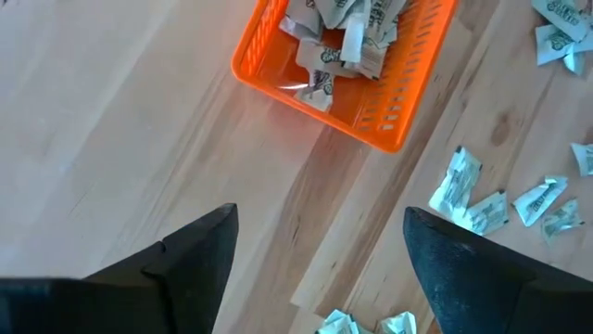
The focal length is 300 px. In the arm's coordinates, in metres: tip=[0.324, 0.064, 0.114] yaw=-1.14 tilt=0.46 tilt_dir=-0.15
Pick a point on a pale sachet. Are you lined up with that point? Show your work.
Pale sachet: pixel (534, 202)
Going straight down, the gripper lands at: (271, 200)
Gap right in the picture ≈ 0.259 m
Gap up in the picture ≈ -0.009 m
Picture right, in the arm's axes = (cos(yaw), sin(yaw)) = (cos(-1.14), sin(-1.14)) = (0.418, -0.909)
Picture up, in the arm's axes = (-sin(yaw), cos(yaw)) = (0.909, 0.418)
Move = gap right · picture right + gap up · picture up = 0.259 · (0.418, -0.909) + (-0.009) · (0.909, 0.418) = (0.100, -0.239) m
Target = tip + move = (0.324, 0.064) + (0.100, -0.239) = (0.424, -0.175) m
Length of the move = √(0.100² + (-0.239)²) = 0.259 m
Lined up (within 0.02 m)? 0.259 ≥ 0.02, so no
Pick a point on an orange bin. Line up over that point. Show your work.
Orange bin: pixel (372, 112)
Going straight down, the gripper lands at: (271, 200)
Gap right in the picture ≈ 0.073 m
Gap up in the picture ≈ 0.065 m
Picture right, in the arm's axes = (cos(yaw), sin(yaw)) = (cos(-1.14), sin(-1.14)) = (0.418, -0.909)
Picture up, in the arm's axes = (-sin(yaw), cos(yaw)) = (0.909, 0.418)
Move = gap right · picture right + gap up · picture up = 0.073 · (0.418, -0.909) + 0.065 · (0.909, 0.418) = (0.090, -0.039) m
Target = tip + move = (0.324, 0.064) + (0.090, -0.039) = (0.414, 0.025) m
Length of the move = √(0.090² + (-0.039)²) = 0.098 m
Lined up before moving (within 0.02 m)? 0.098 ≥ 0.02, so no
